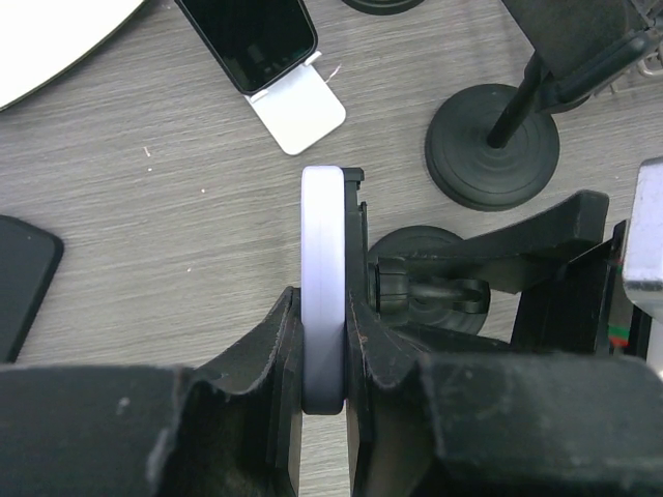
Q: Is the width of the edge-on lavender phone located at (322, 238) above 0.92 inches? Return a boolean.
A: False
Q: Depth of the edge-on lavender phone located at (322, 238) from the viewer? (Unit: inches) Answer in a sentence.
A: The camera depth at the edge-on lavender phone located at (322, 238) is 4.7 inches.
Q: What is the length of the edge-on lavender phone located at (322, 238) at its widest or tallest, whichever is longer? (Unit: inches) Answer in a sentence.
A: The estimated length of the edge-on lavender phone located at (322, 238) is 2.8 inches.
